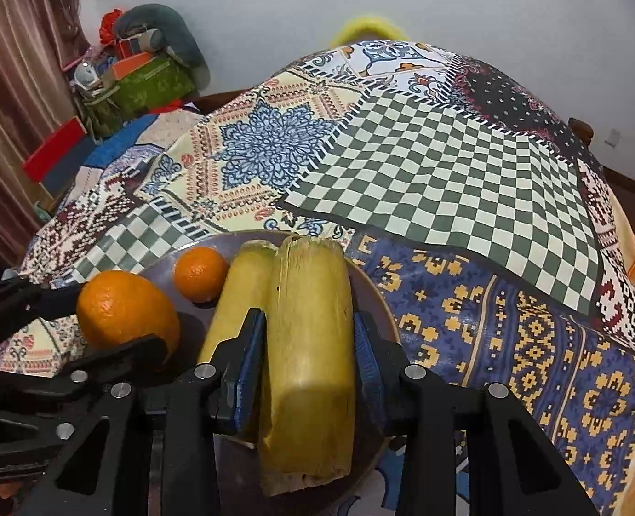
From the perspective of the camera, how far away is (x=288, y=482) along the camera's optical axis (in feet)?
0.261

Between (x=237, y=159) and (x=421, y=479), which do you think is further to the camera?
(x=237, y=159)

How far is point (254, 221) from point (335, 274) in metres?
0.121

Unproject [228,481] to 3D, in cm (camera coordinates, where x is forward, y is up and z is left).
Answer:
(9.8, -10.6, 4.0)

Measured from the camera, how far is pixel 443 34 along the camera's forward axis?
2.551 feet

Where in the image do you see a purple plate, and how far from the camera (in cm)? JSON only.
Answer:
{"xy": [163, 261], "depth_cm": 19.1}

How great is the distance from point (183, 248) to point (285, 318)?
0.139 metres

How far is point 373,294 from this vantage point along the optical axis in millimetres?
151

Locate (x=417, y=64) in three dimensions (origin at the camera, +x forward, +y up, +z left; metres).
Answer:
(0.297, 0.255, -0.136)

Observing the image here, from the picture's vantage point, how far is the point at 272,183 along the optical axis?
0.244 metres

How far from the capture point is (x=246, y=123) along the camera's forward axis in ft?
0.957

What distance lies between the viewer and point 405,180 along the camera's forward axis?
0.217 meters

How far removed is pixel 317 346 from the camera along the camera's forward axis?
9.9 cm

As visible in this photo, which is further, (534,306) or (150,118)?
(150,118)

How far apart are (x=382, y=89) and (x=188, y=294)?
11.66 inches

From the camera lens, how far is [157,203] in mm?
220

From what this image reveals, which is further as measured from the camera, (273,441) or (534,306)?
(534,306)

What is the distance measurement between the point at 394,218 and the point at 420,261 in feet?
0.136
